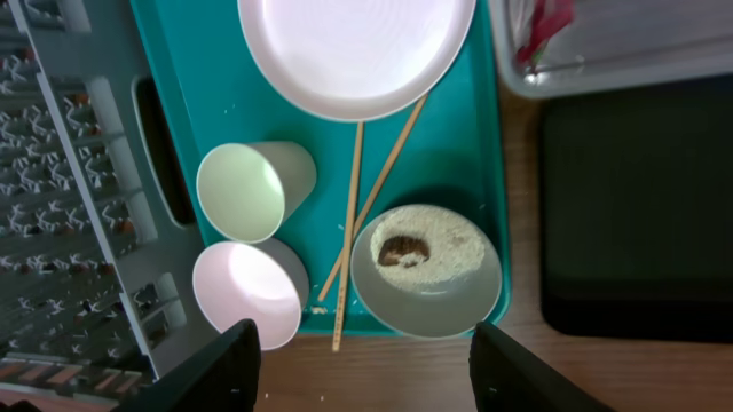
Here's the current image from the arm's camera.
To hide the white cup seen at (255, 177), which half of the photo should you cover, the left or right? Left.
Which direction, left or right, do you sweep the white cup to get it farther from the gripper, as the camera sees it? Left.
